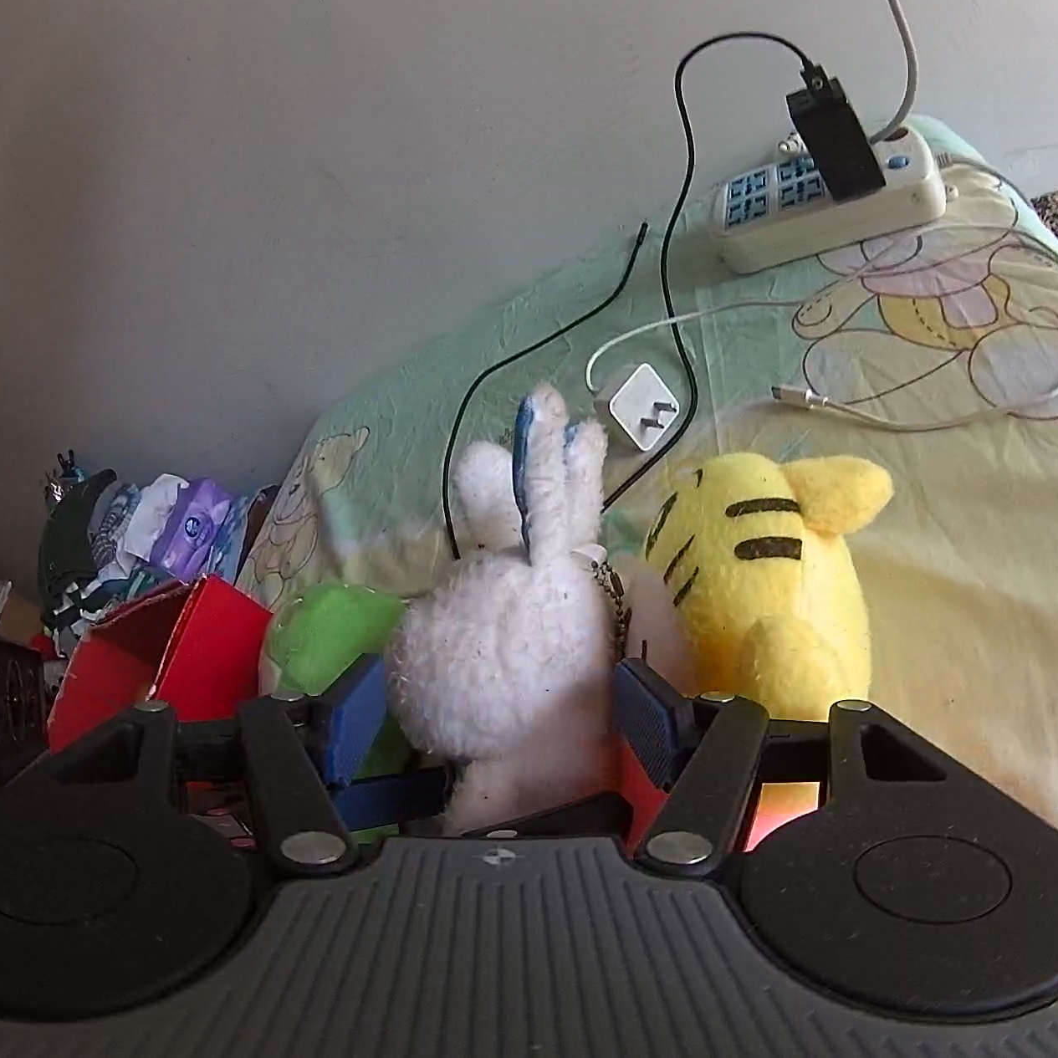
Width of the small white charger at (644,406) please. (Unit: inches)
I'd say 1.7 inches.
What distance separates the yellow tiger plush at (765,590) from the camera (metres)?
About 0.131 metres.
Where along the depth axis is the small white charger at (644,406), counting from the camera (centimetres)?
Estimated at 33.0 centimetres.
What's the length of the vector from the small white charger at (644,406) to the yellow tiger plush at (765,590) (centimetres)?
The distance is about 21.4 centimetres.
